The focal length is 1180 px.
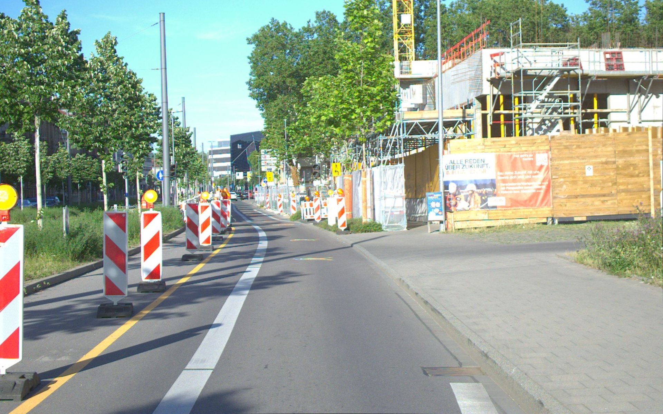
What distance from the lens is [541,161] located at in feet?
118

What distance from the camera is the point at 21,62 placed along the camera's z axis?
24825mm

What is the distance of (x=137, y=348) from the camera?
38.8 ft

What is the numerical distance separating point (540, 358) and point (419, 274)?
1057 centimetres

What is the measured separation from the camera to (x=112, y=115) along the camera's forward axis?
35867mm

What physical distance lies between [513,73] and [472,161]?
17.8 metres

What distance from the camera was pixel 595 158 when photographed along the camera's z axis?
36068 mm

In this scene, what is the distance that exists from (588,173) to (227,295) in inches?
821

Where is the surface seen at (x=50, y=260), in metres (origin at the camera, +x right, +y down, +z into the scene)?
(-5.58, 1.14, 23.68)

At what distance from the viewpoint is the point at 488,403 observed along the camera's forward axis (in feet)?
28.9

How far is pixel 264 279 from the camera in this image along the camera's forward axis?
20.8m

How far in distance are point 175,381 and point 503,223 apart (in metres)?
27.2

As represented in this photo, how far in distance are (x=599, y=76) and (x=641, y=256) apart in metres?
36.4

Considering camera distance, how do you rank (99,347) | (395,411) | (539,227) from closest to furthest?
(395,411)
(99,347)
(539,227)

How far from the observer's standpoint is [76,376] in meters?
9.97

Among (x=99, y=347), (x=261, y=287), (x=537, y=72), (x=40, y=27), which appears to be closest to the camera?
(x=99, y=347)

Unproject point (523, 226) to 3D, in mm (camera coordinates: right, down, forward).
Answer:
(5786, 712, 35260)

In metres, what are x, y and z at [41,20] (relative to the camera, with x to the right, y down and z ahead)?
(-6.07, -3.83, 24.92)

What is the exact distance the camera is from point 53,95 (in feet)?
80.9

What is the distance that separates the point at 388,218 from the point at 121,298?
2809 centimetres

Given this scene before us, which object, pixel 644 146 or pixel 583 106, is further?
pixel 583 106

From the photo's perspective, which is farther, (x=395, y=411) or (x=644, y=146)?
(x=644, y=146)

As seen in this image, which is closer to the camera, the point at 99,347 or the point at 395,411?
the point at 395,411
